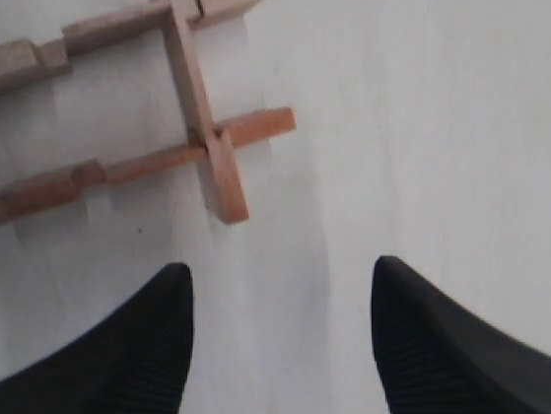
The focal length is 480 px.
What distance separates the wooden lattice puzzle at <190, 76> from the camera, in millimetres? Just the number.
127
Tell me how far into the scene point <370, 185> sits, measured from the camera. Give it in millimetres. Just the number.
170
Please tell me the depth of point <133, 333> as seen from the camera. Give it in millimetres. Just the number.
82
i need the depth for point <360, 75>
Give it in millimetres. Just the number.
162
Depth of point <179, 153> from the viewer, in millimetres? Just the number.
132
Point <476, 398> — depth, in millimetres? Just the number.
66
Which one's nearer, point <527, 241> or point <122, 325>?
point <122, 325>
